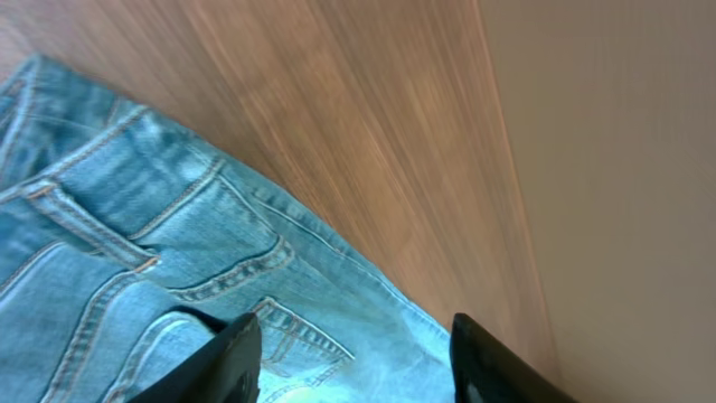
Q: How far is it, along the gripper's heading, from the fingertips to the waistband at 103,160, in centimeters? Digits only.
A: 12.0
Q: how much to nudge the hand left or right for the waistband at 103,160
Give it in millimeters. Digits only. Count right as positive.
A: -142
